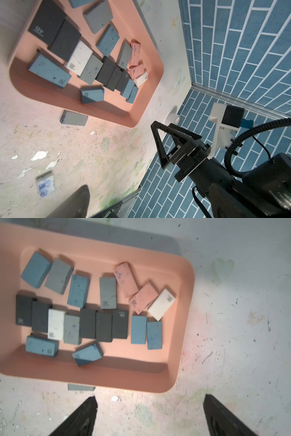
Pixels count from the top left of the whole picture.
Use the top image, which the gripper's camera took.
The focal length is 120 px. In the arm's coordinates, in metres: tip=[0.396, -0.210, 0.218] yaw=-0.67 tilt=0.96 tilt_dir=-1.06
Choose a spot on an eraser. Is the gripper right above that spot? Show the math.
Eraser: at (74, 117)
Going straight down, the gripper lands at: (51, 102)
Offset right in the image ≈ 0.021 m
Offset up in the image ≈ -0.060 m
Image right, in the arm's axes = (cos(yaw), sin(yaw)) = (cos(-0.67), sin(-0.67)) = (0.784, -0.621)
Image up, in the arm's axes = (-sin(yaw), cos(yaw)) = (0.621, 0.784)
Move = offset right × image right + offset up × image up = 0.021 × (0.784, -0.621) + (-0.060) × (0.621, 0.784) = (-0.021, -0.060) m
Target = tip + move = (0.396, -0.210) + (-0.021, -0.060) = (0.375, -0.270) m
Length of the move = √((-0.021)² + (-0.060)²) = 0.064 m
Lined up (within 0.02 m)? 0.064 ≥ 0.02, so no
